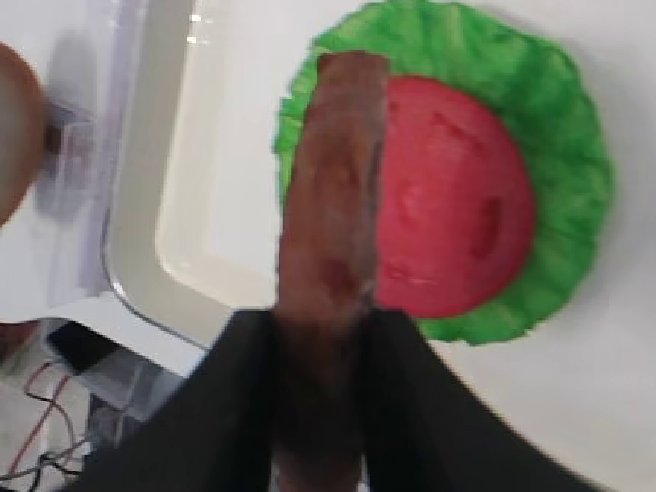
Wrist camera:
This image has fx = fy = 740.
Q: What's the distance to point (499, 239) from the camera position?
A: From the look of it, point (499, 239) is 0.245 m from the camera.
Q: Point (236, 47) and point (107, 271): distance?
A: Measured in 3D, the distance from point (236, 47) to point (107, 271) is 0.112 m.
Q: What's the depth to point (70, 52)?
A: The distance from the camera to point (70, 52) is 0.335 m.
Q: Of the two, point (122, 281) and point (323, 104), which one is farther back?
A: Comparing point (323, 104) and point (122, 281), the more distant object is point (122, 281).
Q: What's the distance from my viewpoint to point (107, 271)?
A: The camera is separated from point (107, 271) by 0.324 m.
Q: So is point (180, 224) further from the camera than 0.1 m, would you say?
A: Yes.
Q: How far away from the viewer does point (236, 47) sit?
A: Looking through the camera, point (236, 47) is about 0.303 m away.
